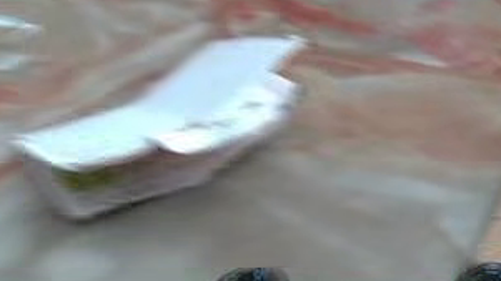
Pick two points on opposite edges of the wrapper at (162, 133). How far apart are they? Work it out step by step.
Real span ≈ 10.8 cm
Opposite edges: (40, 192), (282, 77)
Apparent span = √((282 - 40)² + (192 - 77)²) = 268 px
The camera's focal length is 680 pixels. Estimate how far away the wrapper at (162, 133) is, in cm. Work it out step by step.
Depth = focal length × real span / apparent span = 680 × 10.8 / 268 = 27.4 cm
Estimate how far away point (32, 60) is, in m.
0.399
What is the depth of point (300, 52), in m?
0.369
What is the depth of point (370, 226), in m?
0.236
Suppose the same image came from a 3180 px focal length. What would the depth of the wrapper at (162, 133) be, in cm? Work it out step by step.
Depth = focal length × real span / apparent span = 3180 × 10.8 / 268 = 128.1 cm
